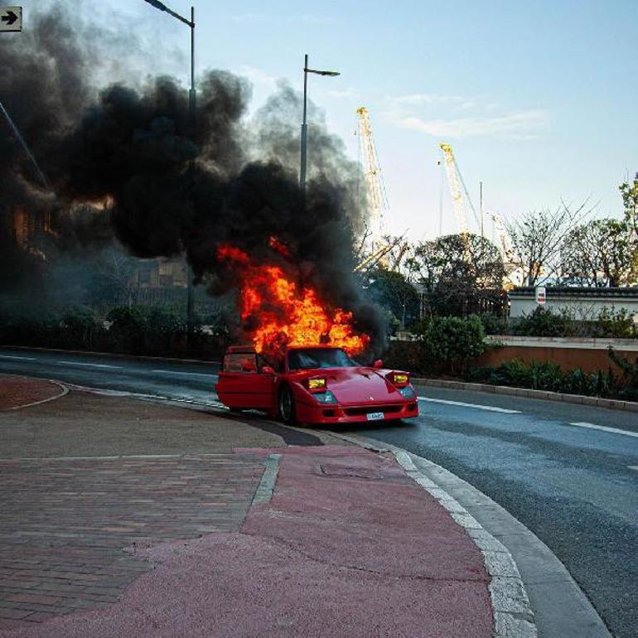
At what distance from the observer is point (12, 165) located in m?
18.3

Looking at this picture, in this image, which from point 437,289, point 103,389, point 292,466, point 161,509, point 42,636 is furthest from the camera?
point 437,289

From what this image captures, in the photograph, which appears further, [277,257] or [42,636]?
[277,257]

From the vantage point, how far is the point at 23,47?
16.9 m

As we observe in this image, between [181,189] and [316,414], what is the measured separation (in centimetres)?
803

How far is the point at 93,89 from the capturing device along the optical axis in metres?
17.8

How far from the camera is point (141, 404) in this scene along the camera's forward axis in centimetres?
1399

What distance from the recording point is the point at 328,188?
17.4m

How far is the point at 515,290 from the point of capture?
138ft

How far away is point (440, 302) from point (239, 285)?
28.9 meters

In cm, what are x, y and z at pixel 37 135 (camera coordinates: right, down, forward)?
(-656, -428, 1798)

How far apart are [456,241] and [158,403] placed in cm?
3746

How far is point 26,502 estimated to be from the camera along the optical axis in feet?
18.9

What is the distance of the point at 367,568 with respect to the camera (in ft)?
14.0

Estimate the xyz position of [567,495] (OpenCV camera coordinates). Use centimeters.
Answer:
(228, 162, 709)

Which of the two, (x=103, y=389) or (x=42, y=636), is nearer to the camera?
(x=42, y=636)

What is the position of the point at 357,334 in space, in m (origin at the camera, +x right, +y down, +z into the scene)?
(0.78, 0.31, 15.54)

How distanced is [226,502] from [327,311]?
9.74 metres

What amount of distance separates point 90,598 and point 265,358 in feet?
30.0

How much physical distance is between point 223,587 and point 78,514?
197cm

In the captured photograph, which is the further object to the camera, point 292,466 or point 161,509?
point 292,466

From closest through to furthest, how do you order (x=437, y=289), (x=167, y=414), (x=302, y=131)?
(x=167, y=414) < (x=302, y=131) < (x=437, y=289)

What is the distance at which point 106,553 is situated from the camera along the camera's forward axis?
431 centimetres
